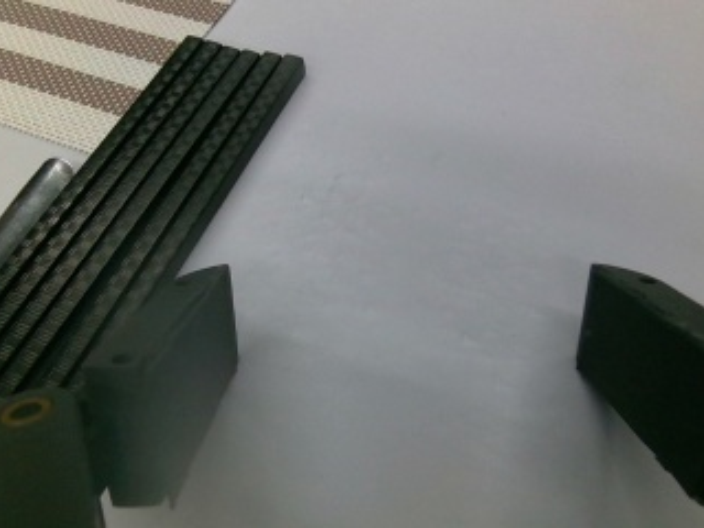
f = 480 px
[INFO] the spot at (513, 69) observed depth: 14.5 centimeters.
[INFO] the spot at (280, 170) to the spot at (36, 434) straight line: 8.8 centimeters.
[INFO] the spot at (617, 333) or the spot at (427, 67) nearer camera: The spot at (617, 333).
[INFO] camera-to-spot at (449, 339) distance: 10.5 centimeters.
[INFO] farther-by the spot at (280, 170) vs the spot at (36, 434): 7.5 centimeters.
